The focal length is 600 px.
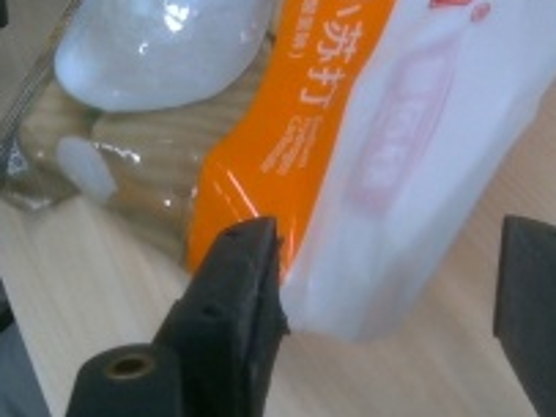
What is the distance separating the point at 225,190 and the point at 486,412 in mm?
88

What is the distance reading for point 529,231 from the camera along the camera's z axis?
0.09 m

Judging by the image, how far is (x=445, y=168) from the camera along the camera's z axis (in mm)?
126

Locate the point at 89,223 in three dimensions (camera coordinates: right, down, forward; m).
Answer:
(-0.067, 0.006, 0.223)

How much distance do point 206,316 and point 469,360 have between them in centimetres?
9.9

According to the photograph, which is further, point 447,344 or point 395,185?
point 447,344

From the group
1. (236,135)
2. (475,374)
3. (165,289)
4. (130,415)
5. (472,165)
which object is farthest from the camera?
(165,289)

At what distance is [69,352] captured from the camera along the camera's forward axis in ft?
0.67

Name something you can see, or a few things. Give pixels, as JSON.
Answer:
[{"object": "bag", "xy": [360, 124]}]

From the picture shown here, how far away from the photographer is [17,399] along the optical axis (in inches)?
10.75

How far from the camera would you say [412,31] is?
136mm

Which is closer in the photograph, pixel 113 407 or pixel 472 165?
pixel 113 407

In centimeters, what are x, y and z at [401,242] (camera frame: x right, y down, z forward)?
(2.7, 0.7, 12.7)

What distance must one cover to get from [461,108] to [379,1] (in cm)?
3.9

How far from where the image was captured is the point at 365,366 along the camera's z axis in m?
0.16

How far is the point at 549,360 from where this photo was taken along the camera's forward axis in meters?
0.08

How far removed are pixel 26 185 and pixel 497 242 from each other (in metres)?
0.17

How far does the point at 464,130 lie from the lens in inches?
4.98
